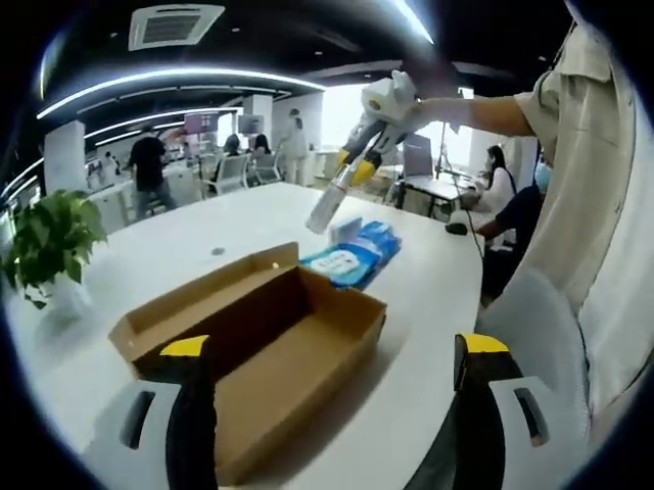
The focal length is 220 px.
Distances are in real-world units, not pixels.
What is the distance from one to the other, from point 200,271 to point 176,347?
0.43m

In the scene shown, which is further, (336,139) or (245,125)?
(336,139)

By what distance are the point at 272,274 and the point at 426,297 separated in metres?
0.30

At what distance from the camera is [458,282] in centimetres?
44.9

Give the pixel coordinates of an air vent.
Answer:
[174,22]

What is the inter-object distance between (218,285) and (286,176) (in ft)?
12.18

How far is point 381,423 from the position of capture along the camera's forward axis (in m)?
0.19

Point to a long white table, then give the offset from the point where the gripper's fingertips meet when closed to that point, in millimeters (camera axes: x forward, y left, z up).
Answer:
(194, 240), offset (442, 431, 59)

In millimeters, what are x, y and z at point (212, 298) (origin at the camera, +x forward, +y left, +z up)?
(342, 226, -102)

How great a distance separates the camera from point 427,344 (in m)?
0.30

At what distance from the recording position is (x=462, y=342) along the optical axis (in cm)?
8.9

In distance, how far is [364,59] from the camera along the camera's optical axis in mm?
3189

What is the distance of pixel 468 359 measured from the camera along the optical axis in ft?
0.24

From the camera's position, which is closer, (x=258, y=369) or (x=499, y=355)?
(x=499, y=355)

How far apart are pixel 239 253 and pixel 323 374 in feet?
1.25

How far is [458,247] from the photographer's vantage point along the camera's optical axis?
24.02 inches

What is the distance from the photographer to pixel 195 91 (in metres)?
3.51

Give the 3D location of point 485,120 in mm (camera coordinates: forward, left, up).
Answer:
(281, -282, 228)

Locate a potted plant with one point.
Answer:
(49, 241)
